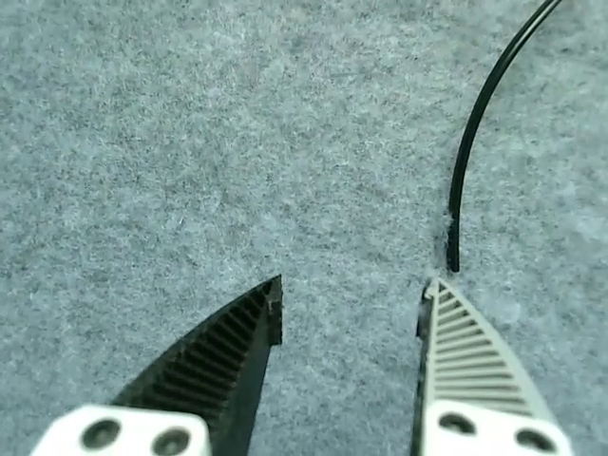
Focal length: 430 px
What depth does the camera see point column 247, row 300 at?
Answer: 12.0 centimeters
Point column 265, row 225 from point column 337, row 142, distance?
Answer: 4.3 centimeters
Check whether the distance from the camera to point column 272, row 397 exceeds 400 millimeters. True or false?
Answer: false
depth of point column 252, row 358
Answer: 10.3 centimeters
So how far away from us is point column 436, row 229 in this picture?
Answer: 16.5 centimeters
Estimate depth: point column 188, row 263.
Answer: 16.9 centimeters
